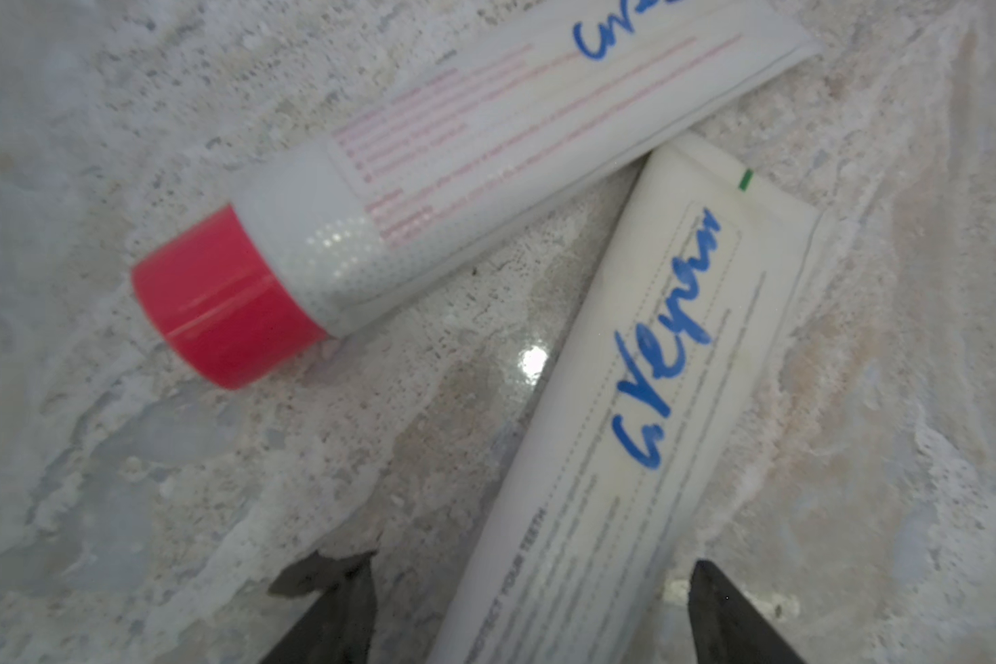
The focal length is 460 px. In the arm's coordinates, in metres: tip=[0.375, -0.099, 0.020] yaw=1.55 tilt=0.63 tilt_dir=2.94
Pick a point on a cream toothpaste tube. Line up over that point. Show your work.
Cream toothpaste tube: at (625, 415)
Spot straight below the gripper: (538, 572)
Gap right in the image ~ 0.018 m
Gap up in the image ~ 0.030 m
Image right, in the arm's axes = (cos(yaw), sin(yaw)) = (cos(1.55), sin(1.55)) = (0.021, 1.000)
Image up, in the arm's axes = (-sin(yaw), cos(yaw)) = (-1.000, 0.021)
Move = gap right * image right + gap up * image up = 0.018 * (0.021, 1.000) + 0.030 * (-1.000, 0.021) = (-0.030, 0.019) m
New position = tip + move = (0.375, -0.099) + (-0.030, 0.019) = (0.345, -0.080) m
Length of the move = sqrt((-0.030)**2 + 0.019**2) = 0.036 m
Lined up before moving (within 0.02 m)? 0.036 >= 0.02, so no
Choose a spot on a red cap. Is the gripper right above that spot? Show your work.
Red cap: at (229, 298)
Spot straight below the gripper: (538, 572)
Gap right in the image ~ -0.055 m
Gap up in the image ~ 0.051 m
Image right, in the arm's axes = (cos(yaw), sin(yaw)) = (cos(1.55), sin(1.55)) = (0.021, 1.000)
Image up, in the arm's axes = (-sin(yaw), cos(yaw)) = (-1.000, 0.021)
Move = gap right * image right + gap up * image up = -0.055 * (0.021, 1.000) + 0.051 * (-1.000, 0.021) = (-0.052, -0.054) m
New position = tip + move = (0.375, -0.099) + (-0.052, -0.054) = (0.323, -0.153) m
Length of the move = sqrt((-0.052)**2 + (-0.054)**2) = 0.075 m
Lined up (within 0.02 m)? 0.075 >= 0.02, so no
